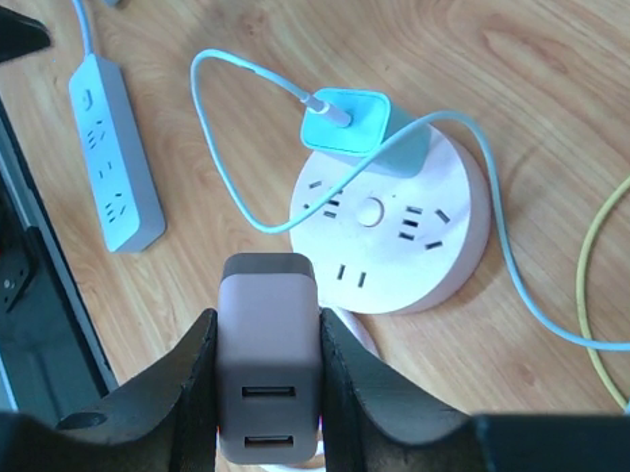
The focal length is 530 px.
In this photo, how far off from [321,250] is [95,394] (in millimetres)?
265

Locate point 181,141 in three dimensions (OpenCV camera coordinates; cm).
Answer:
(-10.1, -7.1, 39.2)

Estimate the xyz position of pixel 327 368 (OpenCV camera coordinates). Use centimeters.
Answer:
(0.3, 2.9, 11.3)

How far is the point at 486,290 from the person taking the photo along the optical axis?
0.834ft

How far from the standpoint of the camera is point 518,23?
26.0 centimetres

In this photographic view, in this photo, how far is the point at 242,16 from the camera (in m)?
0.368

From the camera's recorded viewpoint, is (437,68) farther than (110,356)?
No

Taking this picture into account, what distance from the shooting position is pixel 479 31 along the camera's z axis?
27.1cm

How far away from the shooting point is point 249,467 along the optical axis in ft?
1.062

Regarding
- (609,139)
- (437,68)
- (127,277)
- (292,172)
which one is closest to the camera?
(609,139)

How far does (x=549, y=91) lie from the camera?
9.78 inches

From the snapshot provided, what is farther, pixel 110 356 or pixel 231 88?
pixel 110 356

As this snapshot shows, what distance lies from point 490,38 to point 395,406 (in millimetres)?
235

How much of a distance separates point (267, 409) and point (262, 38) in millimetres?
290

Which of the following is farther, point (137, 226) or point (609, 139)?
point (137, 226)

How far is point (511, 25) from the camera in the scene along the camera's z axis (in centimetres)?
26.2

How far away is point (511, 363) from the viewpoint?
0.800 feet

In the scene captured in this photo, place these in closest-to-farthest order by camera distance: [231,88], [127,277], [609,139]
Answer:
[609,139], [231,88], [127,277]

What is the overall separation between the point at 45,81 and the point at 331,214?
1.346ft

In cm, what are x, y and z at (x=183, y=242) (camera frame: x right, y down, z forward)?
(-9.7, 0.5, 37.9)

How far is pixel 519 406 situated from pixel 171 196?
0.275m

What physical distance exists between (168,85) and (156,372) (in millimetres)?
356

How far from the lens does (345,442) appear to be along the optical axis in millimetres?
81
